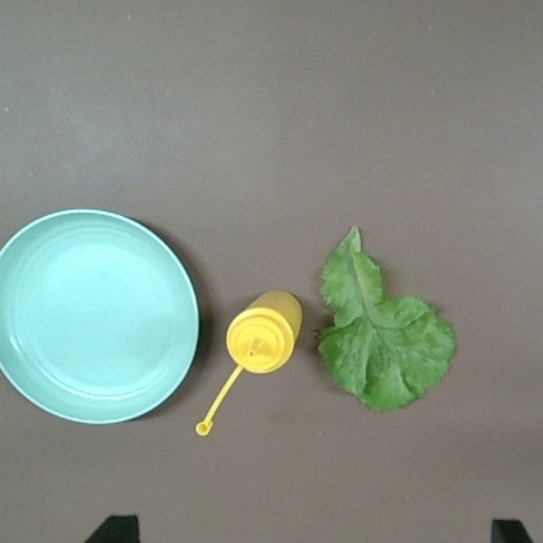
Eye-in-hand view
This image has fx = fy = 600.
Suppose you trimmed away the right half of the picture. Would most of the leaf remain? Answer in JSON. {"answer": "no"}
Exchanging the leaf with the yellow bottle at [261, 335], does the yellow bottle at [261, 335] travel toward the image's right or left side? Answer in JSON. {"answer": "right"}
